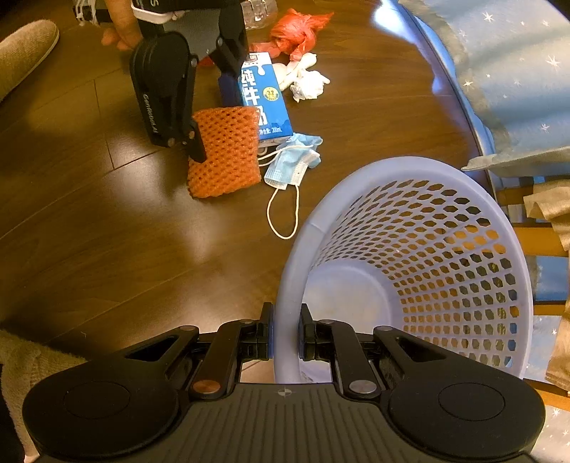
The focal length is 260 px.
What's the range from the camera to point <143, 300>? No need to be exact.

0.25 metres

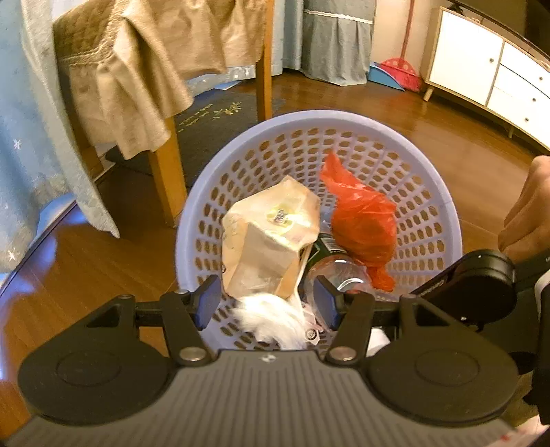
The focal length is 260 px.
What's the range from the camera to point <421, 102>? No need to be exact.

1.09 metres

